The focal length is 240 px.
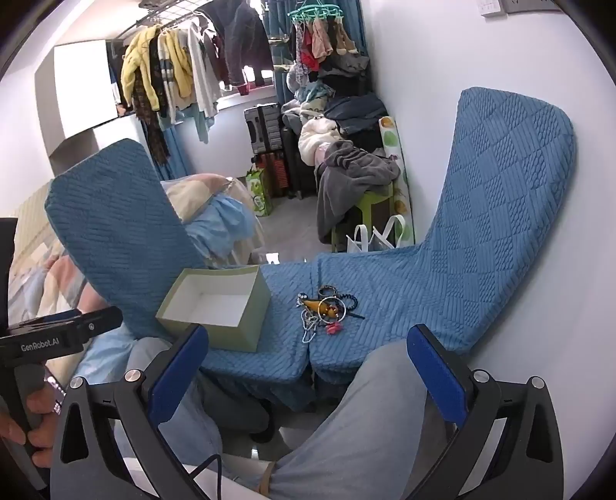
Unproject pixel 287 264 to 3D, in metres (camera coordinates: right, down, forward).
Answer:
(-0.056, 0.026, 0.721)

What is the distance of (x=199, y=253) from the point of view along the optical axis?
0.718 m

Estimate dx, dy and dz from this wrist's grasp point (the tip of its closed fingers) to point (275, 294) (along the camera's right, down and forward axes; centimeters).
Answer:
(-8.3, 6.8, 50.2)

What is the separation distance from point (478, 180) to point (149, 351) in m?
0.797

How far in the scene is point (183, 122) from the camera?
6.808 ft

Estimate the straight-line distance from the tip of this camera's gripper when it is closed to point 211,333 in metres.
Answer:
0.413

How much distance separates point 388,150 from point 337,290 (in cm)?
90.3

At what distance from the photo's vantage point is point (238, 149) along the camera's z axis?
2.308 metres

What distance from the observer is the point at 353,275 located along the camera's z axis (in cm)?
64.6

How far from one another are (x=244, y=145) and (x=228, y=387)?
7.802 ft

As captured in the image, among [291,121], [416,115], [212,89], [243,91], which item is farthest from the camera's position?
[243,91]

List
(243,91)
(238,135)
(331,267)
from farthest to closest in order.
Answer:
(238,135), (243,91), (331,267)

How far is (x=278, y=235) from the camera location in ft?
5.347

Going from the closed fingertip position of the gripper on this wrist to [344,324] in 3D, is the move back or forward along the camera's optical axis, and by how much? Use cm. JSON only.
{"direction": "forward", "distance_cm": 39.8}

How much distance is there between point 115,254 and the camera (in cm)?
40.6

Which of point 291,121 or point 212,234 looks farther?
point 291,121

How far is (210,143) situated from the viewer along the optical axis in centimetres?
225.9

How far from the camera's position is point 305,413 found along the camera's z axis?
2.367ft

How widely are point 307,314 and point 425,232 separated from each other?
68.3 cm

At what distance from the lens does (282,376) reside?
44.2cm

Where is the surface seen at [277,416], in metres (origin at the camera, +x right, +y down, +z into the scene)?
(-0.104, 0.590, 0.718)

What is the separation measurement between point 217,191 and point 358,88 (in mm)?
1275

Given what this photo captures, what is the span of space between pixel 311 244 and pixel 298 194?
0.687 metres

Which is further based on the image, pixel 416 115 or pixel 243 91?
pixel 243 91

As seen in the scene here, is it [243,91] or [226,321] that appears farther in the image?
[243,91]

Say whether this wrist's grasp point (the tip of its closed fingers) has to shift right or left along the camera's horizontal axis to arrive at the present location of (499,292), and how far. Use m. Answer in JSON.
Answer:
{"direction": "right", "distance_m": 0.362}

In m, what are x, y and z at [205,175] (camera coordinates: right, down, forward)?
(-0.410, -0.333, 0.866)
